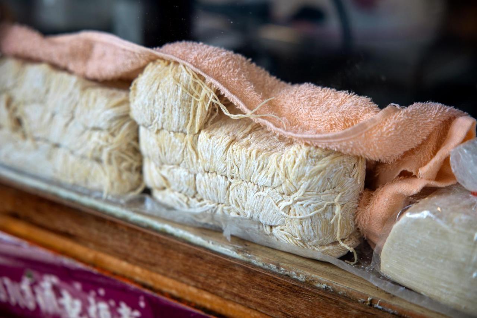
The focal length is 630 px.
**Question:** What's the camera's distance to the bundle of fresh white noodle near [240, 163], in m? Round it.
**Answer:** ~0.59 m

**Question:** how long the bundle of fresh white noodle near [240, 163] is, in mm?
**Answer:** ~255 mm

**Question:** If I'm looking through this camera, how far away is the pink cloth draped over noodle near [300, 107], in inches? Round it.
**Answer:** ~23 in

